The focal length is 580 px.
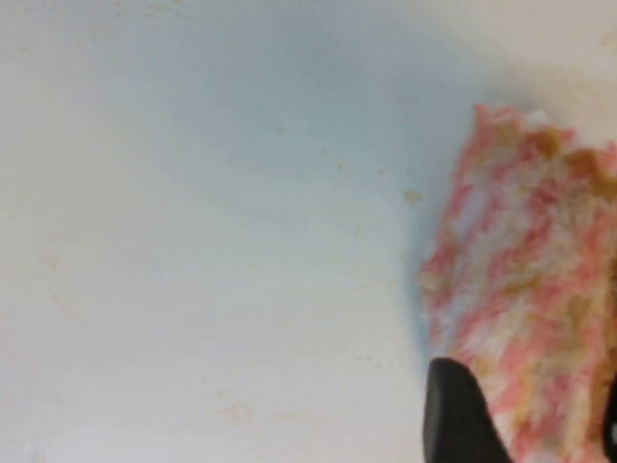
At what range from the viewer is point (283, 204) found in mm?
261

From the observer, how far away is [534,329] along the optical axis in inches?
7.69

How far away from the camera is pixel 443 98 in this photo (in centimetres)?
23.9

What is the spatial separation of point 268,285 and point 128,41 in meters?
0.144

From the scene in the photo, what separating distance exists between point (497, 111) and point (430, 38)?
45 mm

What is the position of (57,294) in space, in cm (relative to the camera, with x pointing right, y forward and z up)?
(-12.5, 30.2, -2.9)

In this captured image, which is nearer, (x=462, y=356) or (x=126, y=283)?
(x=462, y=356)

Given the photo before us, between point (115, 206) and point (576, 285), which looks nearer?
point (576, 285)

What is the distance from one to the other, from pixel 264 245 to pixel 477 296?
3.86 inches

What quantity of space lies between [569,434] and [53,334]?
0.241m

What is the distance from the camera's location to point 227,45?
276mm

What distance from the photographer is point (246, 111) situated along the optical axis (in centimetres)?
27.1

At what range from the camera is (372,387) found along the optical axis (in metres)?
0.241

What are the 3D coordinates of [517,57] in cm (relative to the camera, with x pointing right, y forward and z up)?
(8.5, 23.0, 7.1)

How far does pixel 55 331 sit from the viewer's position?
0.301 meters

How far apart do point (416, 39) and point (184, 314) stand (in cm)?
16.1

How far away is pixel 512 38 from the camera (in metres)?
0.231

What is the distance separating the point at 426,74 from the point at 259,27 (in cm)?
8.2

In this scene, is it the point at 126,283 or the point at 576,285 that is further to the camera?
the point at 126,283

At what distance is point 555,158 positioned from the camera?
0.649 ft

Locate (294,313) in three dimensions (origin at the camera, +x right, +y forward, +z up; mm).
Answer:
(-3, 255, -33)
